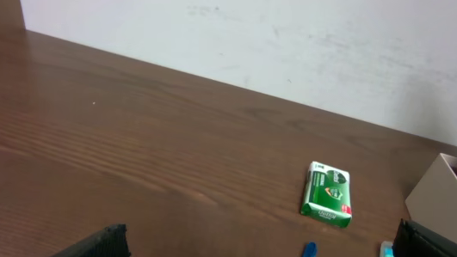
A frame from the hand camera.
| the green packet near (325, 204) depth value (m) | 0.33 |
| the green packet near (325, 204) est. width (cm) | 5 |
